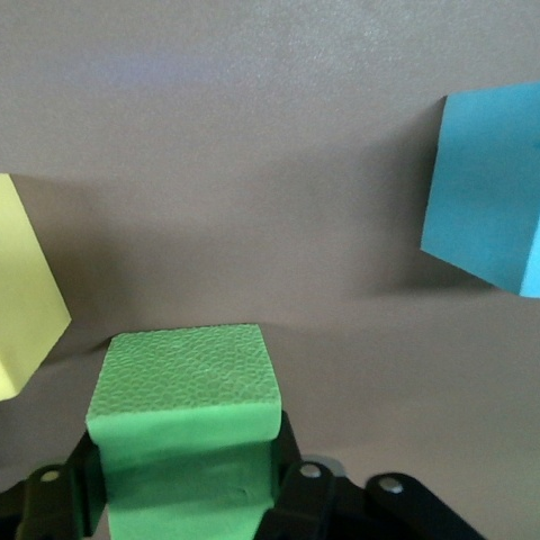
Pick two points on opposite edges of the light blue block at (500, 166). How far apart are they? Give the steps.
Physical span ≈ 6.3 cm
Opposite edges: (500, 88), (500, 287)
Span in pixels = 287 - 88 = 199 px
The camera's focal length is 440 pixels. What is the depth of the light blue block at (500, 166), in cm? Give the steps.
Distance from the camera = focal length * physical span / span in pixels = 440 * 6.3 / 199 = 13.9 cm
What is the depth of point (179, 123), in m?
0.163
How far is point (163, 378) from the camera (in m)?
0.145
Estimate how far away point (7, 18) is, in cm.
15.0
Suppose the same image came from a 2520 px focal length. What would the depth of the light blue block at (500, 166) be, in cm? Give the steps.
Distance from the camera = focal length * physical span / span in pixels = 2520 * 6.3 / 199 = 79.8 cm
